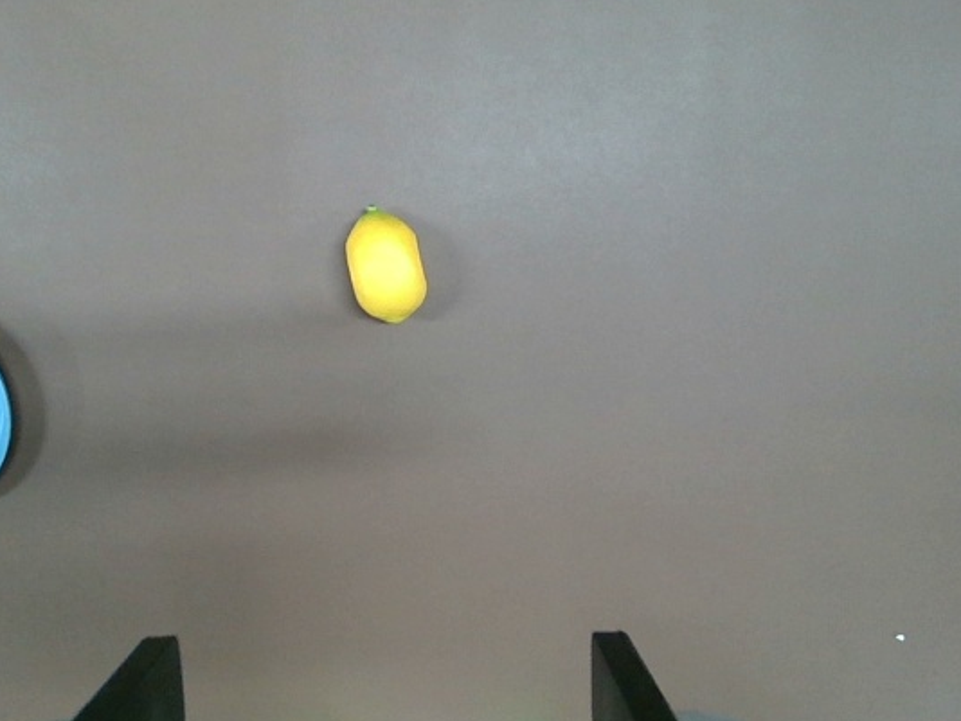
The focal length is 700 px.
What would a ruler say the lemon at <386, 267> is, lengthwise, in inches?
The real-world length of the lemon at <386, 267> comes to approximately 3.6 in.
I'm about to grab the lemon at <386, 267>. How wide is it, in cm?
The estimated width of the lemon at <386, 267> is 5.9 cm.
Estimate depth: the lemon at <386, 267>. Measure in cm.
The estimated depth of the lemon at <386, 267> from the camera is 52.6 cm.
